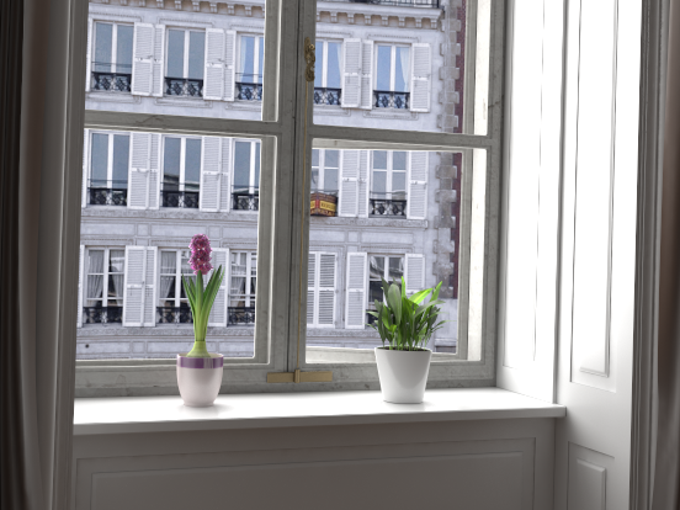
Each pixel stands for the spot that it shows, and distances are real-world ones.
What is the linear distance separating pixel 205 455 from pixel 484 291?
3.70 ft

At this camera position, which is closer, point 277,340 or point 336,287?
point 277,340

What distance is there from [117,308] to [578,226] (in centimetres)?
341

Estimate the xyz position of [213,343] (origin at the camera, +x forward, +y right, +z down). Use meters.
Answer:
(6.18, -0.72, 0.50)

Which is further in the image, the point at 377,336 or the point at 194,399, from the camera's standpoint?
the point at 377,336

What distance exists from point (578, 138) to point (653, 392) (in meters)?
0.76

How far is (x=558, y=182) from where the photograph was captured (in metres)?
3.27

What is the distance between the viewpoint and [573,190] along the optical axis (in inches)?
127

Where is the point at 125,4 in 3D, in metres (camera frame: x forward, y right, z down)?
(5.93, -1.19, -1.39)

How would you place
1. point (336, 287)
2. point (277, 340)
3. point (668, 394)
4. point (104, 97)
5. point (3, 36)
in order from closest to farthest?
point (3, 36), point (668, 394), point (277, 340), point (104, 97), point (336, 287)

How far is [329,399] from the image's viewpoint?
126 inches

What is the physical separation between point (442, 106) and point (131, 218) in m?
1.94

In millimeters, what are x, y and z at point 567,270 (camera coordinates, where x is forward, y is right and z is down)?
(3243, 669, 44)

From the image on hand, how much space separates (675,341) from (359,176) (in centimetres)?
365

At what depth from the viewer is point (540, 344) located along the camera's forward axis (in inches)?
132

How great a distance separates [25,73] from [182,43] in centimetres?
393

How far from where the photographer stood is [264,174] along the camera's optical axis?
11.1 ft

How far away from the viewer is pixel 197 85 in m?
6.09

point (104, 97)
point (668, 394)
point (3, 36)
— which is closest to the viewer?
point (3, 36)

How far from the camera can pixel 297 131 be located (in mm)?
3275

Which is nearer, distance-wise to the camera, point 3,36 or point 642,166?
point 3,36

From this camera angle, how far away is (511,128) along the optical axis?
139 inches

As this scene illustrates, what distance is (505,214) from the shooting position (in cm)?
354
